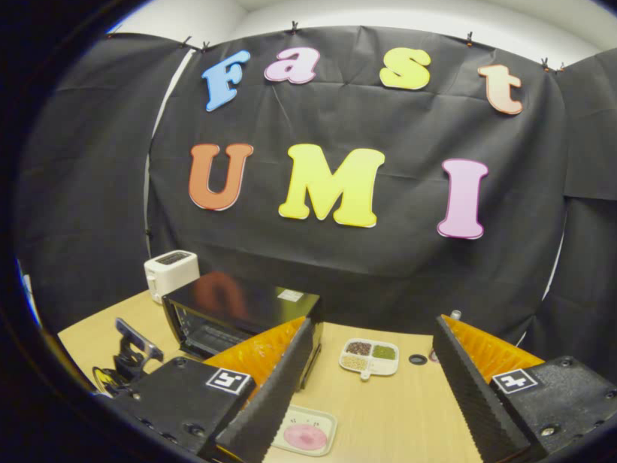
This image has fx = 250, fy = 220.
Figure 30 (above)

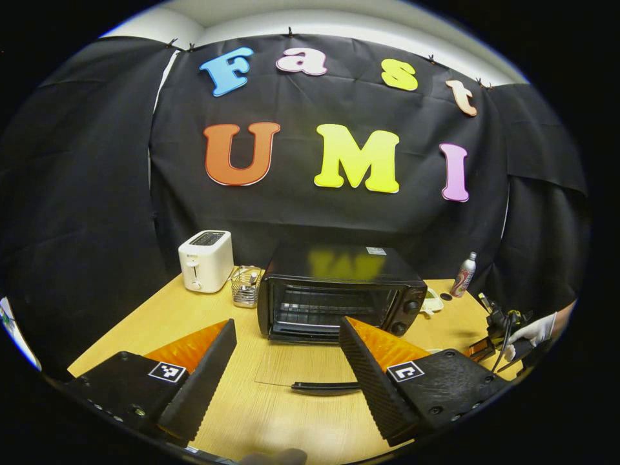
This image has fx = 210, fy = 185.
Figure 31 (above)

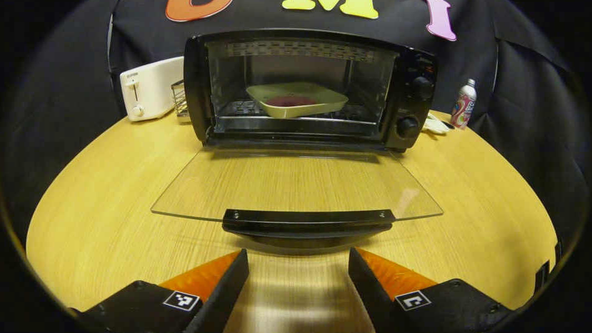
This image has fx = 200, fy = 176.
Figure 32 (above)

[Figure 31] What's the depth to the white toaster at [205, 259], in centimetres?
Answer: 46.6
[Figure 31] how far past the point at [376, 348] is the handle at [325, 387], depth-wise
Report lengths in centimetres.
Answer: 15.3
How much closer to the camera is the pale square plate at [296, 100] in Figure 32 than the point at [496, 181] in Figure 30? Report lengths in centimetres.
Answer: 28.6
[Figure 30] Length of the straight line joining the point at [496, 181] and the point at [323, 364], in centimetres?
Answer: 80.7
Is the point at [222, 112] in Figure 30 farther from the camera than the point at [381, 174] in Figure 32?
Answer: yes
